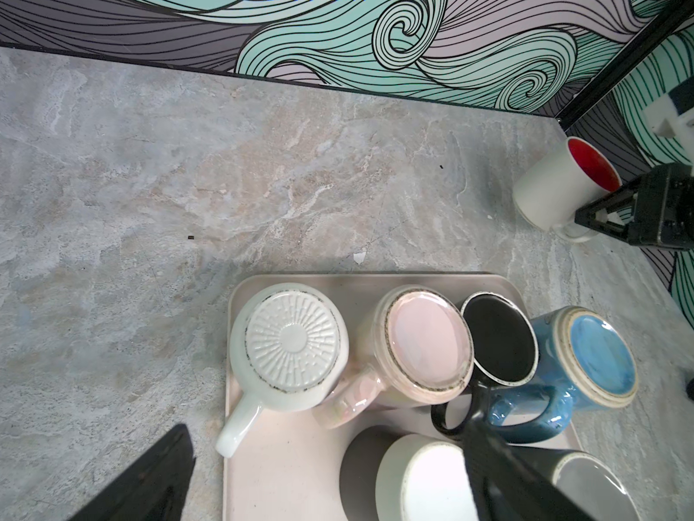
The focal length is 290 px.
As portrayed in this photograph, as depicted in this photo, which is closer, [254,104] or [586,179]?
[586,179]

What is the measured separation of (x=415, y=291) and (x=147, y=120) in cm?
40.6

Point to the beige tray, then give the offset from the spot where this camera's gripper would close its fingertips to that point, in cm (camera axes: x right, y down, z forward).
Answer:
(290, 473), offset (-4.4, 12.5, 15.8)

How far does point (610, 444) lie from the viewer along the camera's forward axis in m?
0.375

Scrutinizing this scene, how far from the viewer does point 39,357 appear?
232mm

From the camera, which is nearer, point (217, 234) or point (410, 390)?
point (410, 390)

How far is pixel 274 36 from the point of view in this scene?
0.464 metres

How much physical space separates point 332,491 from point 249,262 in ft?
0.750

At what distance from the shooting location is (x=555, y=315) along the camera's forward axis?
0.284m

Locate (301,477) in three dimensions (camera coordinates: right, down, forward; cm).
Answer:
(-4.2, 18.1, 25.4)

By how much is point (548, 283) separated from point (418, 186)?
0.782ft

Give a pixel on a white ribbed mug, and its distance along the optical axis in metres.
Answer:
(290, 347), 0.216 metres

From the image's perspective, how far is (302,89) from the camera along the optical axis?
49.6cm

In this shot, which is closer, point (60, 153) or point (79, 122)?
point (60, 153)

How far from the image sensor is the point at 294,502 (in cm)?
24.4

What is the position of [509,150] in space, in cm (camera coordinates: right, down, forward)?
(31.0, -19.7, 59.0)

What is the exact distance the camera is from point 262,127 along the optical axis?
43.4 cm

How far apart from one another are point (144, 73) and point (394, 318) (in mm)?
485

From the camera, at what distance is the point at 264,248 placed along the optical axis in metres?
0.346
